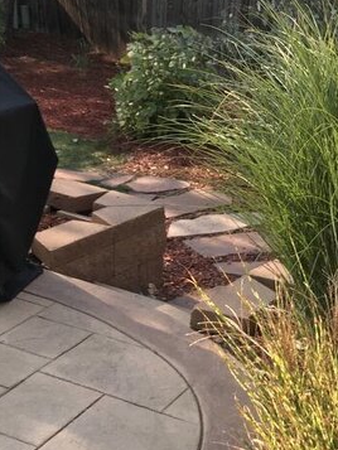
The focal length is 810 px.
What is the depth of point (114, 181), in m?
5.480
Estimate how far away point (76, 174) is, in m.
5.453
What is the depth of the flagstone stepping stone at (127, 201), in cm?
453.5
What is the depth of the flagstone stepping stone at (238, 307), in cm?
310.5
